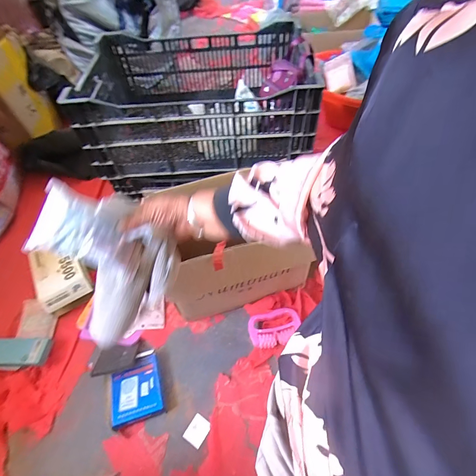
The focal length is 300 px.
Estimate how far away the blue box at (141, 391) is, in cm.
74.2
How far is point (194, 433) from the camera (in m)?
0.695
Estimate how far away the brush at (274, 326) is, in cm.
79.6
